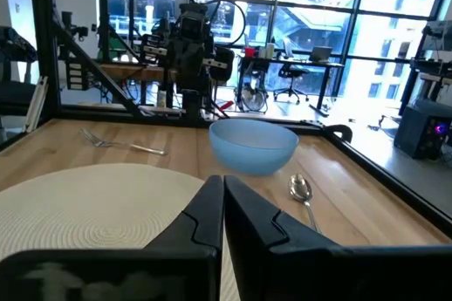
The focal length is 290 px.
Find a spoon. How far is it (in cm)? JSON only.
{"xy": [299, 186], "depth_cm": 46.7}
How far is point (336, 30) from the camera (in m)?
4.20
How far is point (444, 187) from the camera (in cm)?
244.1
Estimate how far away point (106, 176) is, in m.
0.47
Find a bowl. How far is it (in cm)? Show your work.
Pixel: (264, 155)
Opposite edges: (210, 142), (293, 152)
Apparent size = sqrt((293 - 210)^2 + (152 - 142)^2) = 84 px
Physical size: about 14.8 cm
Depth = focal length * physical size / apparent size = 290 * 14.8 / 84 = 51.1 cm
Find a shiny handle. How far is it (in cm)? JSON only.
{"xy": [309, 208], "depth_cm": 43.6}
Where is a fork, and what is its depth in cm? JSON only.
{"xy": [97, 142], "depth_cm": 60.7}
